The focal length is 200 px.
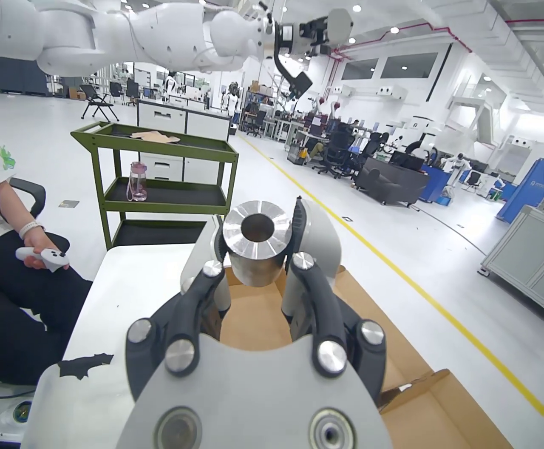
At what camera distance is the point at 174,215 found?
5.877ft

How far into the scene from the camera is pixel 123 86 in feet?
15.393

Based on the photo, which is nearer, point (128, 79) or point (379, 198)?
point (379, 198)

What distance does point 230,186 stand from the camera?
1.103 m

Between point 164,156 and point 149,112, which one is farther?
point 164,156

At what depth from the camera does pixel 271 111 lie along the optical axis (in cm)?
554.2

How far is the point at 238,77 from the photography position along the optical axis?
5.261 m

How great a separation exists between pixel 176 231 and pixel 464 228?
159.92 inches

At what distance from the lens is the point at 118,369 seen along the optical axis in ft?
1.049

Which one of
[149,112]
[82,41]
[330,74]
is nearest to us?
[82,41]

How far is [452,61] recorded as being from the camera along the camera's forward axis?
3.806 metres

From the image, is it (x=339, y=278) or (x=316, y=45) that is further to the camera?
(x=339, y=278)

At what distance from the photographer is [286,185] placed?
3.029 metres

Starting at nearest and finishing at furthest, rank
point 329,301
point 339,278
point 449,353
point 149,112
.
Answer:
point 329,301 < point 339,278 < point 449,353 < point 149,112

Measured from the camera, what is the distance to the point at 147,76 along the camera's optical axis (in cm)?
477.1

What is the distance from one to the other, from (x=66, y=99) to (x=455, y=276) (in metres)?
8.190

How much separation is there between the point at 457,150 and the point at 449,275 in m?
3.608

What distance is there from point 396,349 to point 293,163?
159.19 inches

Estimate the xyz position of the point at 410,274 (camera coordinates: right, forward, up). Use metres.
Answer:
(1.244, 1.689, -0.506)

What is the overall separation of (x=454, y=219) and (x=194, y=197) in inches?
163.14

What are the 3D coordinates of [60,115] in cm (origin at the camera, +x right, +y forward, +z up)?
(-414.0, 380.3, 203.3)

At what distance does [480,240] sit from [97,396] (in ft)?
13.520

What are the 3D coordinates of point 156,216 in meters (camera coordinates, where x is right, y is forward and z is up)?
(-0.926, 1.713, -0.003)
